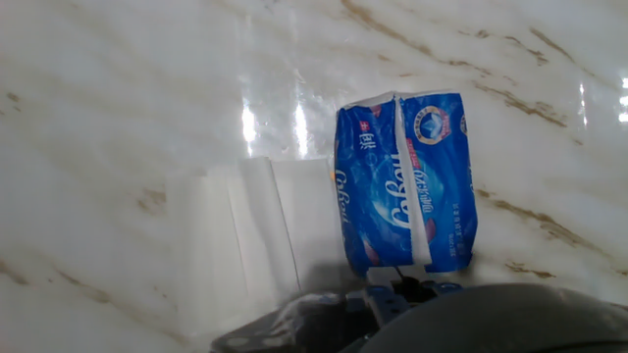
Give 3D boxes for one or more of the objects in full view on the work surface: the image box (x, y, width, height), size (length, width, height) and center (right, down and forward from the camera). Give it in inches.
- blue tissue pack: [335, 92, 143, 185], [5.5, 4.2, 1.8], [2.8, 0.2, 14.3] in

